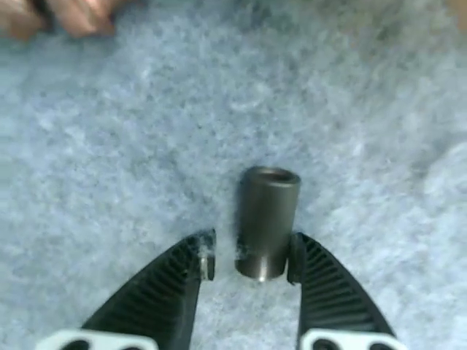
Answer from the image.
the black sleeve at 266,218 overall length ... 3.8 cm
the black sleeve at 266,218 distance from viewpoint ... 10.4 cm
